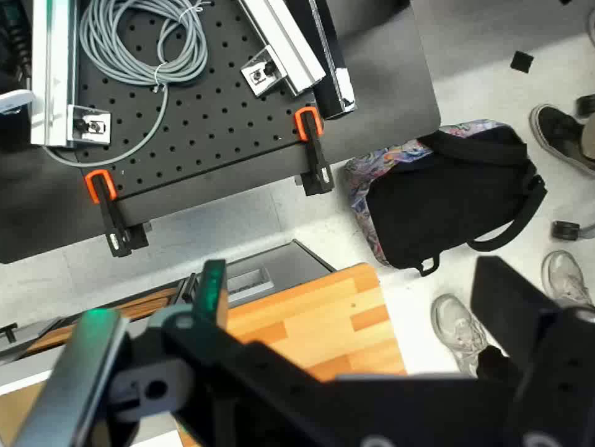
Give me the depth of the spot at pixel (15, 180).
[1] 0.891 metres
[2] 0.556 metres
2
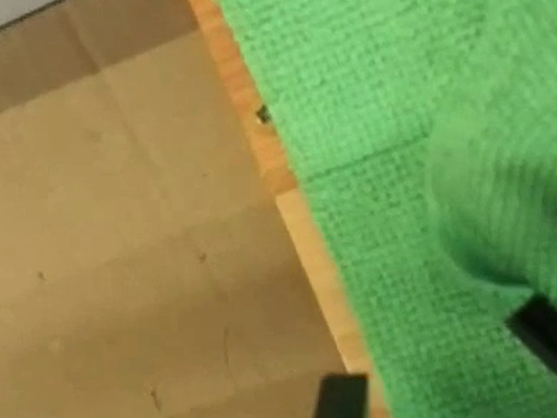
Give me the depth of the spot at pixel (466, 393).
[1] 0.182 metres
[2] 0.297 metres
1
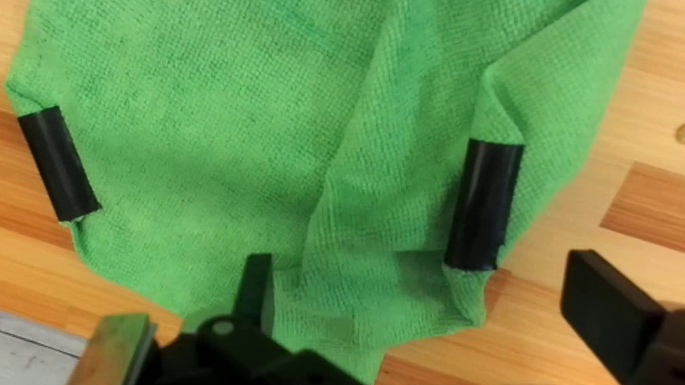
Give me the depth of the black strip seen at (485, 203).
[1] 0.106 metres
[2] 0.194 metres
2
